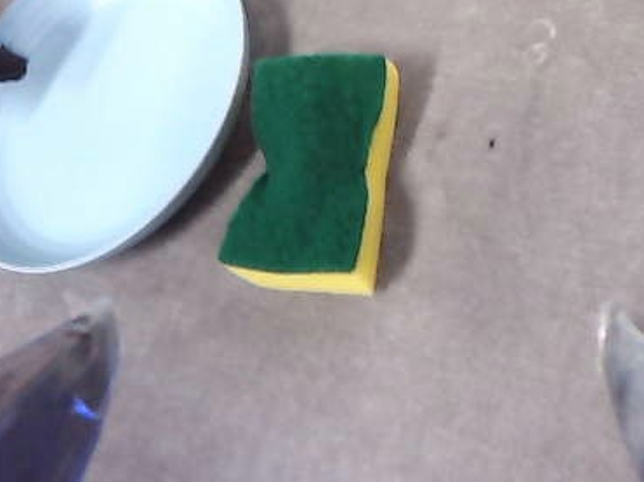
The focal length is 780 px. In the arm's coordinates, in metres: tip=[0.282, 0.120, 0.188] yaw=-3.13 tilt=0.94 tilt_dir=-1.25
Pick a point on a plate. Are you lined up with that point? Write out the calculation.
Plate: pixel (65, 160)
Where the gripper would land, going straight down: (547, 473)
Error right in the picture ≈ -0.246 m
Error up in the picture ≈ 0.173 m
Picture right, in the arm's axes = (cos(yaw), sin(yaw)) = (cos(-3.13), sin(-3.13)) = (-1.000, -0.012)
Picture up, in the arm's axes = (-sin(yaw), cos(yaw)) = (0.012, -1.000)
Move = error right × picture right + error up × picture up = -0.246 × (-1.000, -0.012) + 0.173 × (0.012, -1.000) = (0.248, -0.170) m
Target = tip + move = (0.282, 0.120) + (0.248, -0.170) = (0.530, -0.050) m
Length of the move = √(0.248² + (-0.170)²) = 0.301 m
Lined up (within 0.02 m)? 0.301 ≥ 0.02, so no
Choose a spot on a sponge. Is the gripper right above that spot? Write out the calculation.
Sponge: pixel (308, 221)
Where the gripper would land, going straight down: (547, 473)
Error right in the picture ≈ -0.061 m
Error up in the picture ≈ 0.075 m
Picture right, in the arm's axes = (cos(yaw), sin(yaw)) = (cos(-3.13), sin(-3.13)) = (-1.000, -0.012)
Picture up, in the arm's axes = (-sin(yaw), cos(yaw)) = (0.012, -1.000)
Move = error right × picture right + error up × picture up = -0.061 × (-1.000, -0.012) + 0.075 × (0.012, -1.000) = (0.062, -0.074) m
Target = tip + move = (0.282, 0.120) + (0.062, -0.074) = (0.344, 0.046) m
Length of the move = √(0.062² + (-0.074)²) = 0.097 m
Lined up (within 0.02 m)? 0.097 ≥ 0.02, so no
